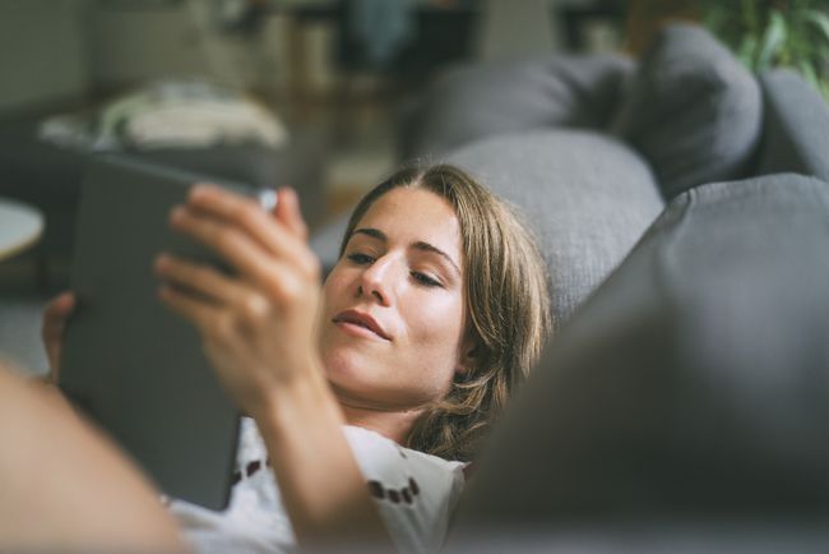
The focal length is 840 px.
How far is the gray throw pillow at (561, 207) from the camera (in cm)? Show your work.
Edges: (455, 149), (569, 314)
True size: about 30.2 cm
Size in the image = sqrt((569 - 455)^2 + (314 - 149)^2) = 201 px
Distance from the camera = focal length * true size / size in the image = 840 * 30.2 / 201 = 126.2 cm
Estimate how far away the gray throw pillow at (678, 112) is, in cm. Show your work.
Edges: (645, 52), (740, 173)
True size: about 26.5 cm
Size in the image = sqrt((740 - 645)^2 + (173 - 52)^2) = 154 px
Distance from the camera = focal length * true size / size in the image = 840 * 26.5 / 154 = 144.5 cm
